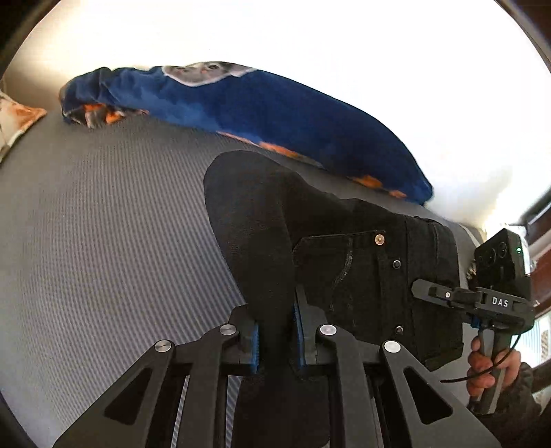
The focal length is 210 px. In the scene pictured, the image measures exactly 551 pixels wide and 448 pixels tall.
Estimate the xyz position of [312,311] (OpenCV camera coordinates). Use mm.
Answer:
(18, 36, 94)

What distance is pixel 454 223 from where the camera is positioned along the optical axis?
62.2 cm

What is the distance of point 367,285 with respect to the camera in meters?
0.154

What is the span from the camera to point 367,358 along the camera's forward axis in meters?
0.065

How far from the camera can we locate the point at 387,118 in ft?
1.075

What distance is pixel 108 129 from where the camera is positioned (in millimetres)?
220

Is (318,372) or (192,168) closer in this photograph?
(318,372)

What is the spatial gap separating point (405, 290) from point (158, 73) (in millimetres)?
385

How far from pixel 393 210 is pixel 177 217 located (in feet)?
1.313

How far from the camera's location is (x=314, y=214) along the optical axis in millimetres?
153

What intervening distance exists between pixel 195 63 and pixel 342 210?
0.938ft

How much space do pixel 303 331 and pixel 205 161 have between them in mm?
247

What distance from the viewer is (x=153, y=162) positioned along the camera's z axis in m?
0.228

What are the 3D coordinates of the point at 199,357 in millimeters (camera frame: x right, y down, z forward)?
(-26, 43, 62)

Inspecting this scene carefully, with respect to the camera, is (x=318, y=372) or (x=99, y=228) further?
(x=99, y=228)

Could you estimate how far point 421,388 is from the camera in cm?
4.6

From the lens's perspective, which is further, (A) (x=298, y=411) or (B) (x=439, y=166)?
(B) (x=439, y=166)

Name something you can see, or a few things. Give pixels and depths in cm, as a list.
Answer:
- blue blanket (276, 110): 24.4 cm
